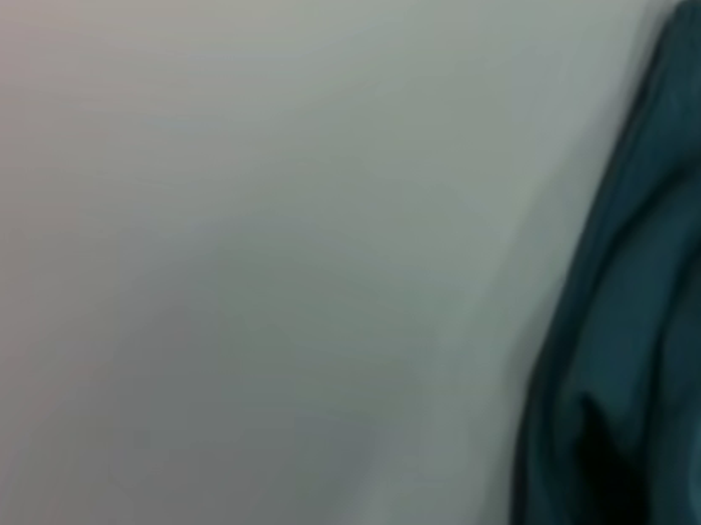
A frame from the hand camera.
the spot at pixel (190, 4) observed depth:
0.125 m
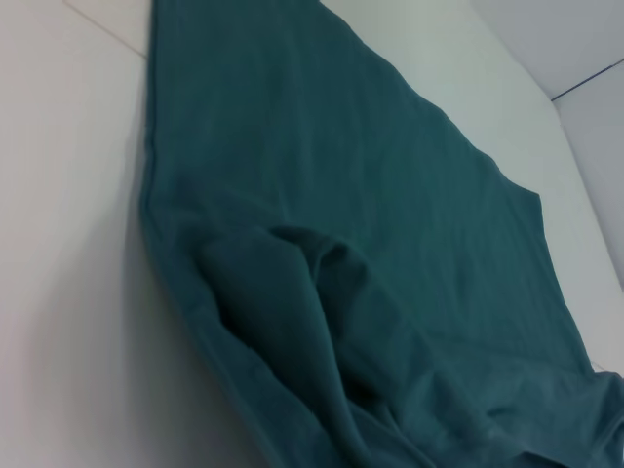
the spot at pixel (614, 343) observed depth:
0.730 m
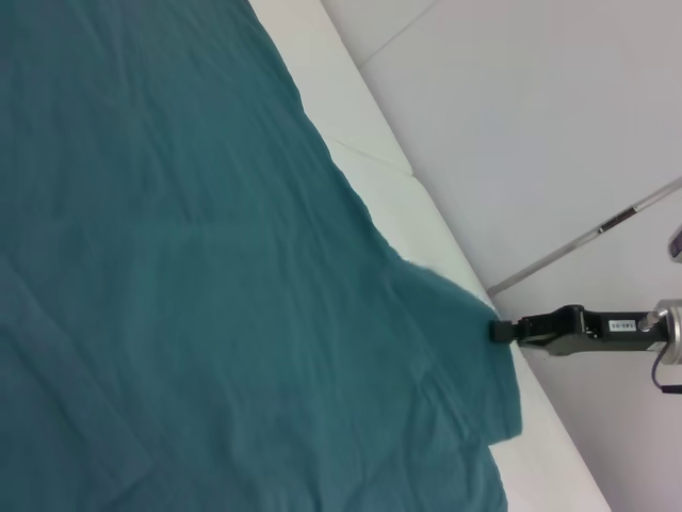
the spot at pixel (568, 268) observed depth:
0.791 m
